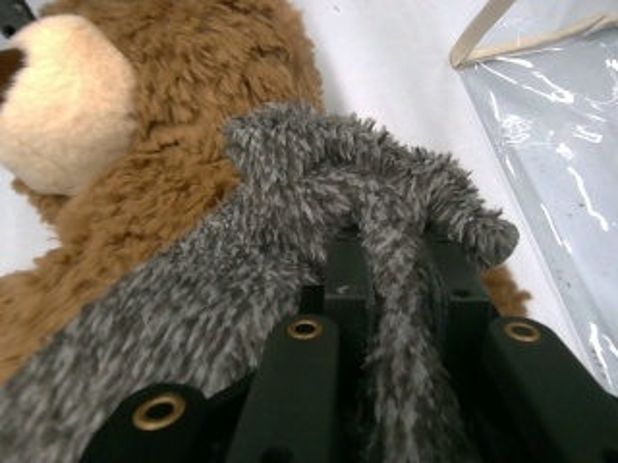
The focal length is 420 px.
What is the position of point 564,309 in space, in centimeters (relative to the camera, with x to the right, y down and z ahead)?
(12.6, 3.8, 19.5)

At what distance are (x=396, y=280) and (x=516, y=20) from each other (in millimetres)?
271

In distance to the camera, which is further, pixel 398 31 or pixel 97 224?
pixel 398 31

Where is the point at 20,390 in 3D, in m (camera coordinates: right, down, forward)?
(-0.058, 0.032, 0.090)

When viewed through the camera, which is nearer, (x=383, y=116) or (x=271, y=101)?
(x=271, y=101)

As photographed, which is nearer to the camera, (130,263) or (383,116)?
(130,263)

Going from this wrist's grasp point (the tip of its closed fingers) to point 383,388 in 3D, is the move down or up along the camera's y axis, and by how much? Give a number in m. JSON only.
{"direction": "down", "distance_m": 0.021}

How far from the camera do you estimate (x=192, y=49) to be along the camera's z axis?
14.8cm

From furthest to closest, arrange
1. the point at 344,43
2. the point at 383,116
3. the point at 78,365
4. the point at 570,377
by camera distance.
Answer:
the point at 344,43 > the point at 383,116 > the point at 78,365 > the point at 570,377

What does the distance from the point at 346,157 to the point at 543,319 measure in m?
0.135

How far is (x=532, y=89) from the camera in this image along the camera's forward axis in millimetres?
248

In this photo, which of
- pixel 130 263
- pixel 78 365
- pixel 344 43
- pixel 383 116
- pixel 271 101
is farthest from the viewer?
pixel 344 43

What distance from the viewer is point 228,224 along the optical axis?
0.122m

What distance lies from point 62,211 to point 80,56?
0.048 meters

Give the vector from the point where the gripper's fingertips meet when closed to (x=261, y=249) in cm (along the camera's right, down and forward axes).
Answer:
(-3.2, -0.2, 0.5)

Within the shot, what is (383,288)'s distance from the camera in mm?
85

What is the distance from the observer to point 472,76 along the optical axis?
0.841ft

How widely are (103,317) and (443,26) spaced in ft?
0.897

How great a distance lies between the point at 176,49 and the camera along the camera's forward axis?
147 millimetres

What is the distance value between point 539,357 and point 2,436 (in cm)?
9.8

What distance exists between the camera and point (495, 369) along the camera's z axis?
0.063 meters

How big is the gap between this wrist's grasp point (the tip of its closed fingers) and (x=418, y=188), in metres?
0.023

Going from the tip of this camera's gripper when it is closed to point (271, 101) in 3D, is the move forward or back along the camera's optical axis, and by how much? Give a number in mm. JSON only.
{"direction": "forward", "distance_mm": 47}

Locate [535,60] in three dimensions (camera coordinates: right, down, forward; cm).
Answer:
(14.6, -11.0, 25.6)

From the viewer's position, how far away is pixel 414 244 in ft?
0.305

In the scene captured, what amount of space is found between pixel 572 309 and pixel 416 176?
0.134 metres

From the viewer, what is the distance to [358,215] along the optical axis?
0.108m
